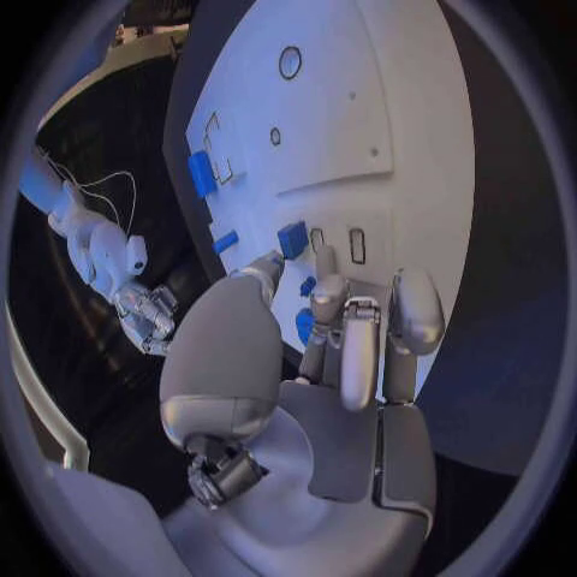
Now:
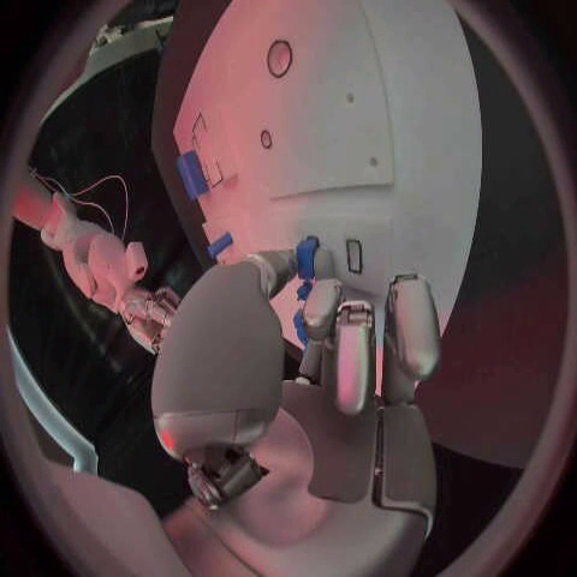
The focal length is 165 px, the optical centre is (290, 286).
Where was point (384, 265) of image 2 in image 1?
[385, 254]
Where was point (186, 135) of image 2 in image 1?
[199, 134]
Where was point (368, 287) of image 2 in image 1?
[371, 279]
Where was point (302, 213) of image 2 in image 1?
[307, 206]
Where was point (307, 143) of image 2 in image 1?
[313, 138]
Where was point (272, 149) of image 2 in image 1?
[280, 146]
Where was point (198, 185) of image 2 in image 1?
[207, 184]
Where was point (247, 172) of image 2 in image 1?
[255, 169]
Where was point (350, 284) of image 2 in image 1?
[354, 276]
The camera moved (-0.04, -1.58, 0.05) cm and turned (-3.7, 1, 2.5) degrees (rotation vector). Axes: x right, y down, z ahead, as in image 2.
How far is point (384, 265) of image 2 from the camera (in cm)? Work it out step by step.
Same point in image 1: (385, 254)
Lens distortion: too large to triangulate
Depth ≈ 10.4 cm
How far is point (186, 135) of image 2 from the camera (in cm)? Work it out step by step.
Same point in image 1: (199, 134)
Lens distortion: too large to triangulate
Depth ≈ 19.3 cm
